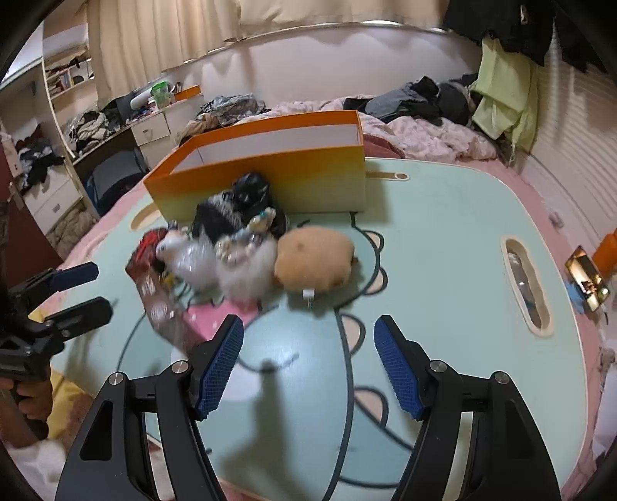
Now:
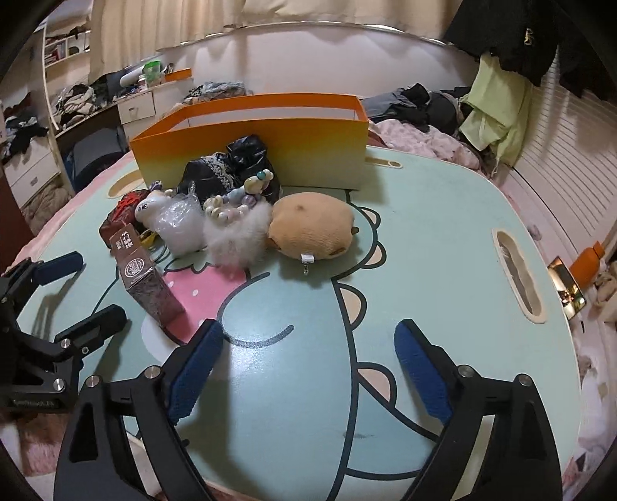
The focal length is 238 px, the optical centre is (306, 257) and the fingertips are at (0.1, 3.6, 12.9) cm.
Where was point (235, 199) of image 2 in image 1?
[242, 239]
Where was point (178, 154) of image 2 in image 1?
[190, 190]
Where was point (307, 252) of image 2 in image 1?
[308, 287]
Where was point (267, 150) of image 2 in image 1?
[270, 186]
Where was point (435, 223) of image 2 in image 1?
[440, 239]
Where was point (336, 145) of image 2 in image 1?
[336, 173]
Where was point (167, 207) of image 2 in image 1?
[183, 251]
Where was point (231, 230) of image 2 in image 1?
[240, 271]
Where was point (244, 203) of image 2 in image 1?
[251, 242]
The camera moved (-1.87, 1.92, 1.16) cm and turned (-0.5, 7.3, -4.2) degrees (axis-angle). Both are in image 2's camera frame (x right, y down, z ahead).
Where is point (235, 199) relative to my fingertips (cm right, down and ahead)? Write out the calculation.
In image 1: (242, 239)
Lens distortion: too large to triangulate
Estimated depth ≈ 14.3 cm
Right of the camera ≈ -4.5 cm
Down from the camera ≈ -3.7 cm
From the fingertips = (right, down, depth) - fingertips = (-4.5, -3.7, 14.3) - (0.1, 3.6, 12.9) = (-4.6, -7.3, 1.4) cm
Would the fingertips close on that exact spot? no
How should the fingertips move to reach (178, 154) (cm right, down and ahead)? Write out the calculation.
In image 1: (190, 190)
Lens distortion: too large to triangulate
Estimated depth ≈ 18.5 cm
Right of the camera ≈ -12.0 cm
Down from the camera ≈ -9.7 cm
From the fingertips = (right, down, depth) - fingertips = (-12.0, -9.7, 18.5) - (0.1, 3.6, 12.9) = (-12.1, -13.3, 5.6) cm
Would the fingertips close on that exact spot? no
